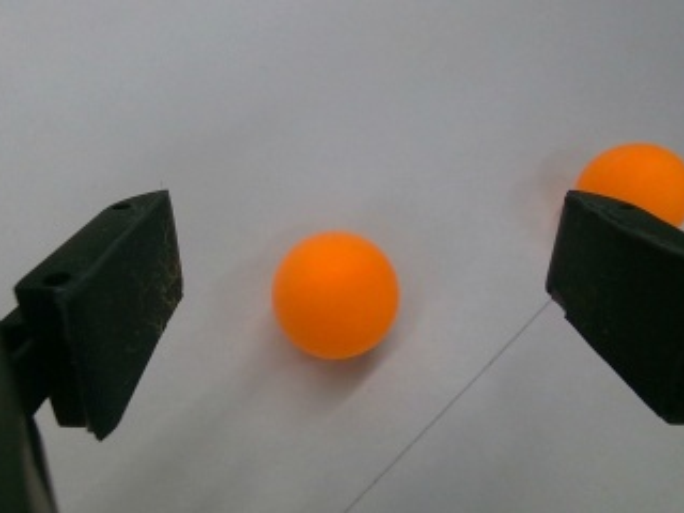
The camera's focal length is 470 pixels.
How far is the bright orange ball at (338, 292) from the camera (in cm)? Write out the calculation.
Real size ≈ 3.7 cm
Edges: (291, 340), (380, 251)
Size in pixels = √((380 - 291)² + (340 - 251)²) = 126 px
Depth = focal length · real size / size in pixels = 470 · 3.7 / 126 = 13.8 cm
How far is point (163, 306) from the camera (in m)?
0.093
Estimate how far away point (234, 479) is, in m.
0.138
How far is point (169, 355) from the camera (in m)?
0.151
